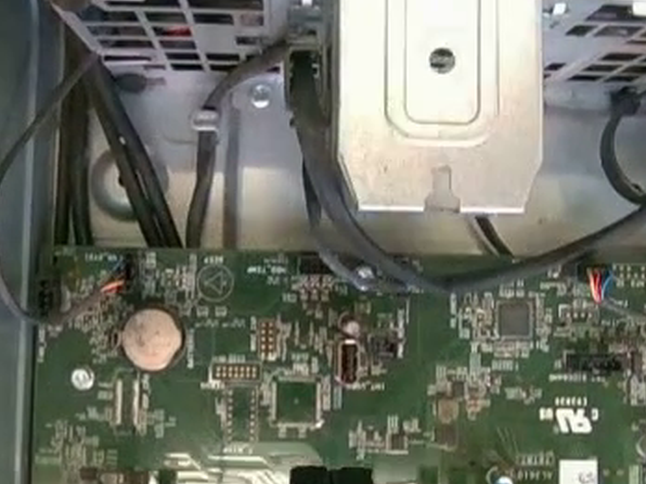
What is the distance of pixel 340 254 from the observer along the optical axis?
254mm

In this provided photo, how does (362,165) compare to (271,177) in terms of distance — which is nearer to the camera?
(362,165)

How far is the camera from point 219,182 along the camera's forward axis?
0.27 m

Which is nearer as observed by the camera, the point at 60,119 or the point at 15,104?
the point at 15,104

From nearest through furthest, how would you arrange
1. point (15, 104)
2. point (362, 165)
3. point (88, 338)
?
point (362, 165), point (15, 104), point (88, 338)

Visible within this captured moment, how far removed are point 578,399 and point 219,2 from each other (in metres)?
0.18

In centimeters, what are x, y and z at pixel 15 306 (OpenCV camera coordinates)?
(-9.1, 1.9, 21.3)

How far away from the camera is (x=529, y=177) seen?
17.4 centimetres

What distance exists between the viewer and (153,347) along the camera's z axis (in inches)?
9.54

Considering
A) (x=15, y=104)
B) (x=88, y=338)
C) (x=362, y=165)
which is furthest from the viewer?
(x=88, y=338)

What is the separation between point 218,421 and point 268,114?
0.360ft

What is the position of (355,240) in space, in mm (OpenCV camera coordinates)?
(8, -1, 194)

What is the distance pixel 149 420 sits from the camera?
0.813 ft

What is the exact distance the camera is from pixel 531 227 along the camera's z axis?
10.66 inches

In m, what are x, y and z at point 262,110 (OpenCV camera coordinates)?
(-0.022, -0.048, 0.266)

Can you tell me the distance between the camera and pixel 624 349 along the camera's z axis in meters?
0.26

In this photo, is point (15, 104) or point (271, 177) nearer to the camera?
point (15, 104)

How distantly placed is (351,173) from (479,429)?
124mm

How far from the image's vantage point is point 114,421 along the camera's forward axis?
0.25m

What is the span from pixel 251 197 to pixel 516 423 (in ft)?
0.40

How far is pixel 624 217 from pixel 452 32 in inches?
4.26

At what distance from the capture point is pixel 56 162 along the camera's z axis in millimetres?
260

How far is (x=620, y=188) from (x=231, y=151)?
0.440 ft
